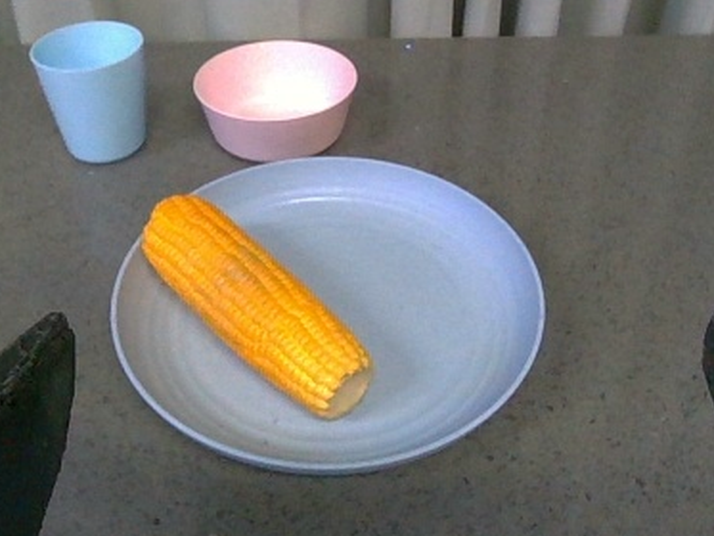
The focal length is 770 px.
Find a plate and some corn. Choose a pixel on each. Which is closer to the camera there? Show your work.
Plate: pixel (406, 255), depth ≈ 45.6 cm
Corn: pixel (253, 303), depth ≈ 37.0 cm
Comparison: 37.0 < 45.6
Answer: corn
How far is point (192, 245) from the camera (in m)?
0.401
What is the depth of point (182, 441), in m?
0.357
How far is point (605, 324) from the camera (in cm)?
41.8
